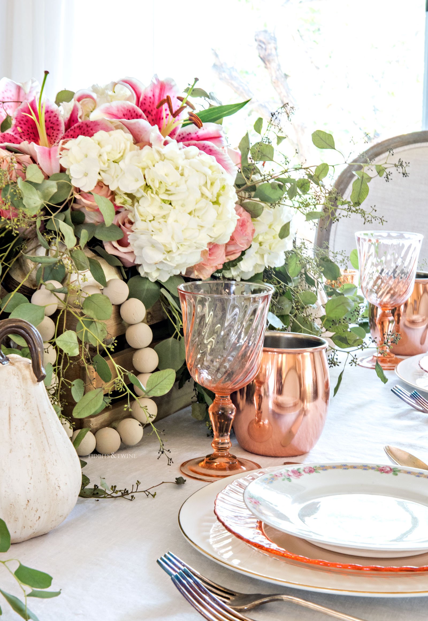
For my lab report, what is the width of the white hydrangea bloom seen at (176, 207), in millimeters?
118 mm
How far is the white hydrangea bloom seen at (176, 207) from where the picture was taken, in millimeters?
879 mm
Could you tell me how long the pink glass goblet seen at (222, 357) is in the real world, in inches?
6.6 in
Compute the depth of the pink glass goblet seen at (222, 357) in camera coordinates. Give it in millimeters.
821 mm
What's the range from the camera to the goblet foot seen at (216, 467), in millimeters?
847 mm
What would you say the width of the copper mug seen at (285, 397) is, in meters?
0.077 m
